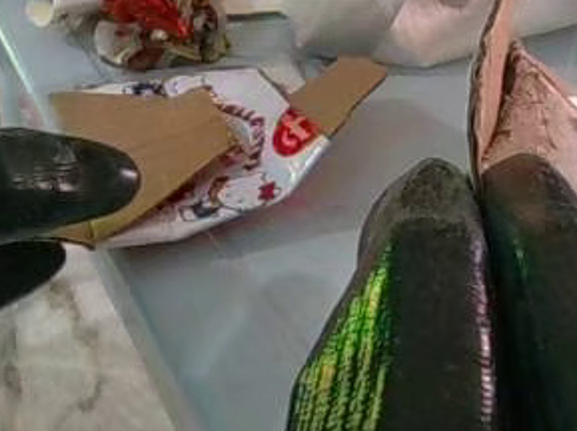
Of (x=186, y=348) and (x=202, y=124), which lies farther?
(x=202, y=124)

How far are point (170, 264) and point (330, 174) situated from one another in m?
0.070

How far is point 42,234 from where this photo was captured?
0.230 metres

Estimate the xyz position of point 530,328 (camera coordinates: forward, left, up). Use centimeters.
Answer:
(6.6, -2.0, -0.9)

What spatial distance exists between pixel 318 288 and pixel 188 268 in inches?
1.64

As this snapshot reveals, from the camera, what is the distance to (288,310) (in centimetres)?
25.0

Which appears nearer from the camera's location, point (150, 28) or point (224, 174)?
point (224, 174)

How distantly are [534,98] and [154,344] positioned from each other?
0.479ft

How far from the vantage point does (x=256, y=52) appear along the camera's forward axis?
1.269ft

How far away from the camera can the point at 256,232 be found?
277 mm

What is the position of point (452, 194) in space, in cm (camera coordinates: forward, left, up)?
(8.2, -1.7, 0.2)

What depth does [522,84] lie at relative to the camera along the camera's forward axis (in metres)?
0.135

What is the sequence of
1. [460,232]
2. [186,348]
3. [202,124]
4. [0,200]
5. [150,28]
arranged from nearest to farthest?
[460,232] < [0,200] < [186,348] < [202,124] < [150,28]

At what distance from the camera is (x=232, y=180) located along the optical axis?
0.914 ft

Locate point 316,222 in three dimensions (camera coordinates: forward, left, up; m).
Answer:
(0.280, -0.010, -0.002)

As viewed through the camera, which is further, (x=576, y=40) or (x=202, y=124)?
(x=576, y=40)

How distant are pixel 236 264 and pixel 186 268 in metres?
0.015

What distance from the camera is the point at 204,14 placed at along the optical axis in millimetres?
366

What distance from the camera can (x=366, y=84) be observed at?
291mm

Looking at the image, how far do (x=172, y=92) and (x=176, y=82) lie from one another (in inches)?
0.48

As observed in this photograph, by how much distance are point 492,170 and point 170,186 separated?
0.194 meters

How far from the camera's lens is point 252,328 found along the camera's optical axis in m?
0.245

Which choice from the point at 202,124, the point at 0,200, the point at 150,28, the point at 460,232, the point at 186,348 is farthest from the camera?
the point at 150,28
